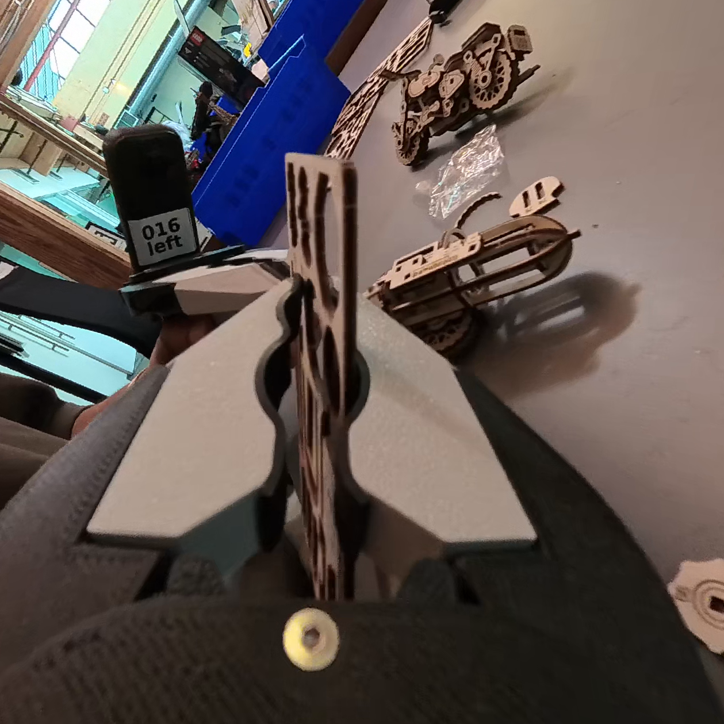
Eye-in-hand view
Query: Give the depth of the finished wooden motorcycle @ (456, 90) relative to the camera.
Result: around 30.6 cm
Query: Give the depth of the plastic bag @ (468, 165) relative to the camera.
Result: around 30.0 cm
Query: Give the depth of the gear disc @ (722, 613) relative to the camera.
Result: around 12.7 cm
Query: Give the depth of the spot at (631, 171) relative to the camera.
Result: around 20.9 cm
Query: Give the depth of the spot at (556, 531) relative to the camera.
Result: around 7.1 cm
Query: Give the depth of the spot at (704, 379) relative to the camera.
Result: around 15.4 cm
